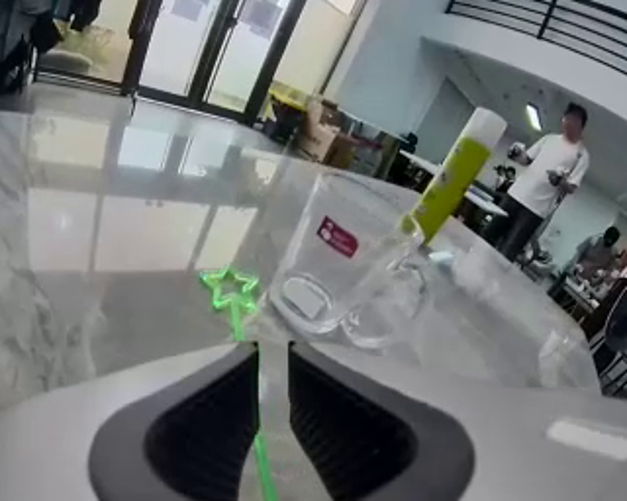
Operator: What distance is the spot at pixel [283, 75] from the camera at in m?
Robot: 3.30m
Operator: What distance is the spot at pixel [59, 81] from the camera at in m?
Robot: 1.88m
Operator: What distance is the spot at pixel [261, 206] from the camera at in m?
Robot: 0.34m
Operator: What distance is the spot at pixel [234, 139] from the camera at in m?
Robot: 2.84m
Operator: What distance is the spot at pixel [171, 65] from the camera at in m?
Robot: 2.50m
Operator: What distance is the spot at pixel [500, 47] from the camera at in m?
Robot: 3.07m
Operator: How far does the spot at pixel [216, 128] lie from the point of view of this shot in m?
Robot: 2.88m
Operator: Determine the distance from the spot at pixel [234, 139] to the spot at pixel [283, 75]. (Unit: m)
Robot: 1.25m
